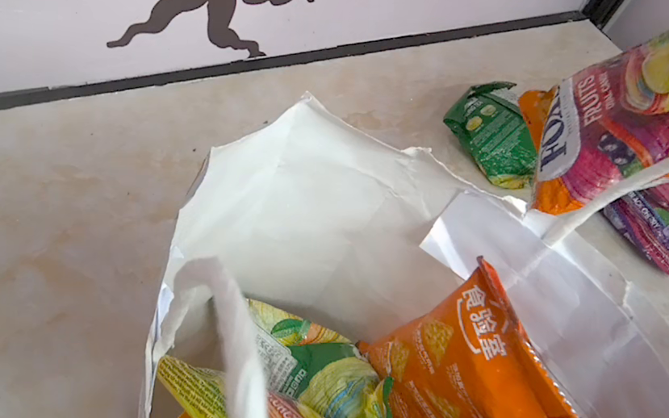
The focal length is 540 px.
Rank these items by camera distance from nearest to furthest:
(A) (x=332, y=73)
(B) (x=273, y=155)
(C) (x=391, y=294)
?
1. (B) (x=273, y=155)
2. (C) (x=391, y=294)
3. (A) (x=332, y=73)

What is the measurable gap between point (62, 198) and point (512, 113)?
0.478 m

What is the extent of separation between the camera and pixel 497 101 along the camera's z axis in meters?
0.644

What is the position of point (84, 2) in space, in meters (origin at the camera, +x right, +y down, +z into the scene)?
(-0.257, -0.199, 0.511)

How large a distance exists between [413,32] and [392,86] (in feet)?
0.522

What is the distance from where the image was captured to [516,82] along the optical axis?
2.438ft

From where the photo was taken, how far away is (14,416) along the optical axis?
1.166 feet

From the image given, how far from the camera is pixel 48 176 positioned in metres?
0.472

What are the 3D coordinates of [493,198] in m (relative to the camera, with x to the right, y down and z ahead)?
(0.062, -0.005, 0.243)

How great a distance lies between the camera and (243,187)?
0.236 metres

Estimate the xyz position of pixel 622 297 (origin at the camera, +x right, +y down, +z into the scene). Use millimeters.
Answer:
(103, 31, 231)

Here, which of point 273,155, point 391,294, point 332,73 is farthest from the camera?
point 332,73

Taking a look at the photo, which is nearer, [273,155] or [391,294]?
[273,155]

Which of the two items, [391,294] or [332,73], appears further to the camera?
[332,73]

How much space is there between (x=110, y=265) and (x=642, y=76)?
404mm

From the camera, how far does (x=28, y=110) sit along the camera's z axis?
507 mm

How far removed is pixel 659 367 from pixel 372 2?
58.5 centimetres

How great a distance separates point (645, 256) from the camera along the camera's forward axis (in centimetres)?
62.6

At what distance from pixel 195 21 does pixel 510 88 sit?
1.228ft

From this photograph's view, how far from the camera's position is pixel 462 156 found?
64.2 cm

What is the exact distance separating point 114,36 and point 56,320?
307 mm

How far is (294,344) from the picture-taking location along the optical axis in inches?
12.57
